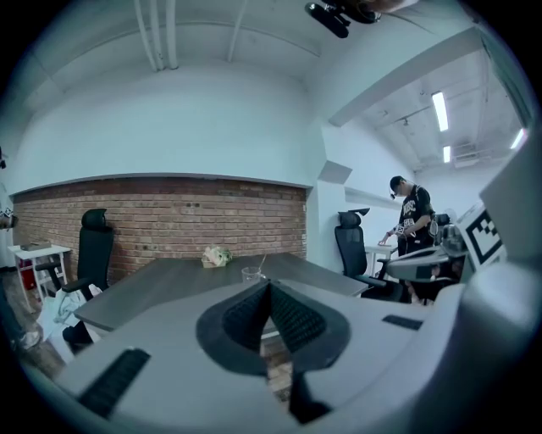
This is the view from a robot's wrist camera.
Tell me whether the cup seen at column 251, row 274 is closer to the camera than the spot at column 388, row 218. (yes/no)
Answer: Yes.
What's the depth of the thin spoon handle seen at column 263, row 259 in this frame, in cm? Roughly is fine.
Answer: 98
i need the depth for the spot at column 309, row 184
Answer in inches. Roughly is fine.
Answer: 48
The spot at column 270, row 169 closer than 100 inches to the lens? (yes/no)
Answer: Yes.
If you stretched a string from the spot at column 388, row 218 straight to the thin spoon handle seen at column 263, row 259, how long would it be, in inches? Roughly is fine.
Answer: 112
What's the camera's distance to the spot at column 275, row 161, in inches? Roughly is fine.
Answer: 43
